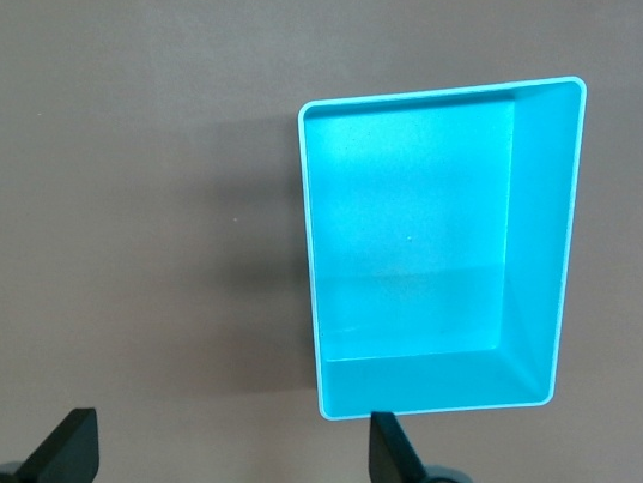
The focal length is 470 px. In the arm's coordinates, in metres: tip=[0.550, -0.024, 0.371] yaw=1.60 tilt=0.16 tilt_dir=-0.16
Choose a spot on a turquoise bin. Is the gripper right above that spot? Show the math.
Turquoise bin: at (440, 192)
Where the gripper would land: (265, 216)
Offset right in the image: about 0.193 m
Offset up in the image: about 0.027 m
Image right, in the arm's axes = (cos(yaw), sin(yaw)) = (cos(1.60), sin(1.60)) = (-0.029, 1.000)
Image up, in the arm's axes = (-sin(yaw), cos(yaw)) = (-1.000, -0.029)
Move = offset right * image right + offset up * image up = 0.193 * (-0.029, 1.000) + 0.027 * (-1.000, -0.029) = (-0.033, 0.192) m
Goal = tip + move = (0.550, -0.024) + (-0.033, 0.192) = (0.517, 0.168) m
Distance to move = sqrt((-0.033)^2 + 0.192^2) = 0.195 m
Lined up (within 0.02 m)? 0.195 >= 0.02, so no
